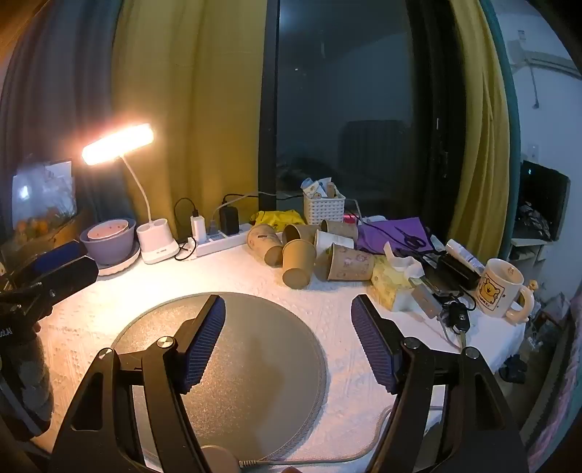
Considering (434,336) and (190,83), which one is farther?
(190,83)

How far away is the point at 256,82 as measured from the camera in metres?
0.46

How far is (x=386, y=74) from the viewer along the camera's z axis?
704 mm

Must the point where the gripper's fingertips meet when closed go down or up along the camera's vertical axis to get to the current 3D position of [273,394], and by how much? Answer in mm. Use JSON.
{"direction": "down", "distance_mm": 145}

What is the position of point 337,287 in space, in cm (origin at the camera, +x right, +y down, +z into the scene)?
(9.3, 9.2, 41.8)

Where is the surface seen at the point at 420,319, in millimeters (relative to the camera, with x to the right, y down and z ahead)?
(225, 136, 321)

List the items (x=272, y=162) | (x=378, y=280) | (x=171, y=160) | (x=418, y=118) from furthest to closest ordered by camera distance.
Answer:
(x=418, y=118), (x=272, y=162), (x=171, y=160), (x=378, y=280)

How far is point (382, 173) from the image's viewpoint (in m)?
0.91

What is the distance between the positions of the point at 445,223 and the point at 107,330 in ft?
4.38

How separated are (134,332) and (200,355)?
31.2 cm

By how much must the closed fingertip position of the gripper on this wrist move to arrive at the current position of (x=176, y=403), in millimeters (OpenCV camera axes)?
(-34, 11, -83)

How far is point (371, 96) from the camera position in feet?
2.40

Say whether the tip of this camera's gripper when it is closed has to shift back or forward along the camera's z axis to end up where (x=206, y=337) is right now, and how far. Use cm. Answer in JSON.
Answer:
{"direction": "back", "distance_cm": 4.3}

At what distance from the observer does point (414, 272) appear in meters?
0.36

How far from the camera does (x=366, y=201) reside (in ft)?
3.07

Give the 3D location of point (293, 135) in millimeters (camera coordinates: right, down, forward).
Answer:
(13, -333, 666)

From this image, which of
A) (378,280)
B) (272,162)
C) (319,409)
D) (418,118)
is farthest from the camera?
(418,118)

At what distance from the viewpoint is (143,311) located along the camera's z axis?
1.074 feet

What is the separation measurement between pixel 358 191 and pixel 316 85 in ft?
1.52

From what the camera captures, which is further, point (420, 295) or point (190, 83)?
point (190, 83)

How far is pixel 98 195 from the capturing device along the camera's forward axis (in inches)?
18.08

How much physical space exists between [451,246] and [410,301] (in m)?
0.21

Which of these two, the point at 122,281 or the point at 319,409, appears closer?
the point at 319,409

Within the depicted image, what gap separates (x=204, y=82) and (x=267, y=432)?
2.164ft

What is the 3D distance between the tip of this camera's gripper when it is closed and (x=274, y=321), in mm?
227

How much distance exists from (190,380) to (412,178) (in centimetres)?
122.9

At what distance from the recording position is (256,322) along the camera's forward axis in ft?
1.09
